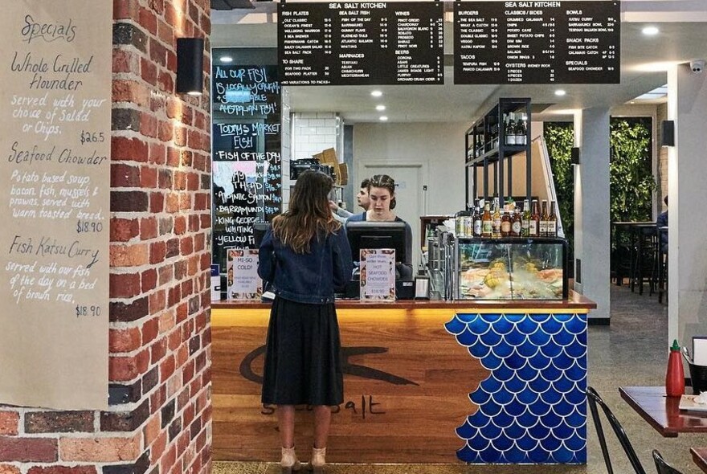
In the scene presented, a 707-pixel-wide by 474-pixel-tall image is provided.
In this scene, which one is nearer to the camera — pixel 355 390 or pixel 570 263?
pixel 355 390

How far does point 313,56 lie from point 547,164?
18.6 feet

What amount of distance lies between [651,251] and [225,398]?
9.20m

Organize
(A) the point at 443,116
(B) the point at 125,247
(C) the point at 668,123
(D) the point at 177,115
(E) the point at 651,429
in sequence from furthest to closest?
(A) the point at 443,116 → (C) the point at 668,123 → (E) the point at 651,429 → (D) the point at 177,115 → (B) the point at 125,247

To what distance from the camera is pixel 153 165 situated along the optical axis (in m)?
2.12

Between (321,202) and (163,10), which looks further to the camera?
(321,202)

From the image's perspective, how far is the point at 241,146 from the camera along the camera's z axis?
5.77 metres

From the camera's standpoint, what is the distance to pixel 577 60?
457cm

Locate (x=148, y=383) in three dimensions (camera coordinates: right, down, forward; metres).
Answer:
(-0.59, 0.42, 2.10)

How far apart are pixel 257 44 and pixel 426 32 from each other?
158cm

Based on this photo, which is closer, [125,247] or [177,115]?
[125,247]

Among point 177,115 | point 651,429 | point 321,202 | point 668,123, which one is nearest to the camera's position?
point 177,115

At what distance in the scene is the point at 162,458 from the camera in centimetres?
221

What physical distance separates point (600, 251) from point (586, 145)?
1.31 m

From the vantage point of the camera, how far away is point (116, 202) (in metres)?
1.97

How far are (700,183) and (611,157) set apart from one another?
21.1 ft

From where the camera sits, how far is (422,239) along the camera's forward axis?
9.09 m

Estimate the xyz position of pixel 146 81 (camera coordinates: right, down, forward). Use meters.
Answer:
(-0.59, -0.45, 2.08)

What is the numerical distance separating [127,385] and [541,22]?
11.8 feet

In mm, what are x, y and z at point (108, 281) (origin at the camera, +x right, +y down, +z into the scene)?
(-660, 120, 1947)

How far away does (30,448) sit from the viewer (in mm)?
1991

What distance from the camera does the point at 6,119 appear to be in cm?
198

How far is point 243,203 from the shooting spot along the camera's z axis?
576 cm
